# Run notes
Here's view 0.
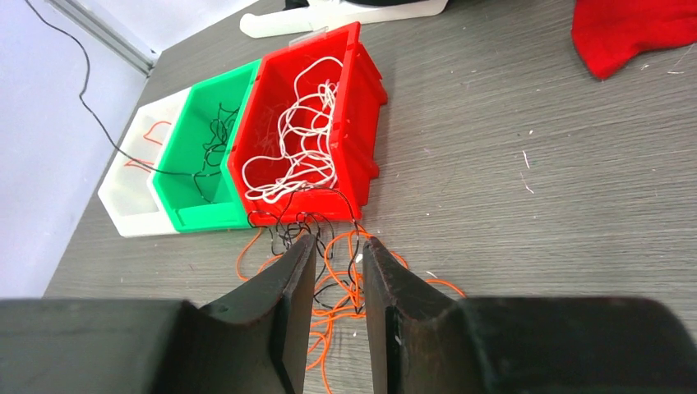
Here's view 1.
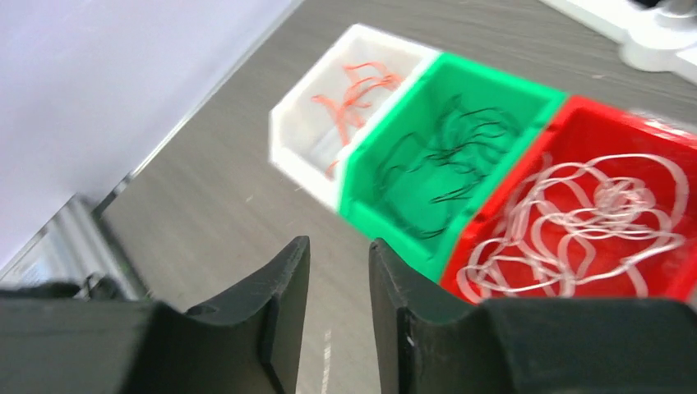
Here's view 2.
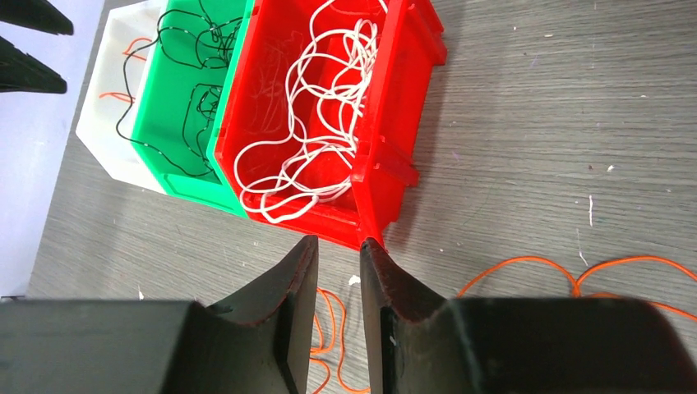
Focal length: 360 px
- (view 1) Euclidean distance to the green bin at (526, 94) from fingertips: 9.1 inches
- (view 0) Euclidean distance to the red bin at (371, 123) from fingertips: 8.8 inches
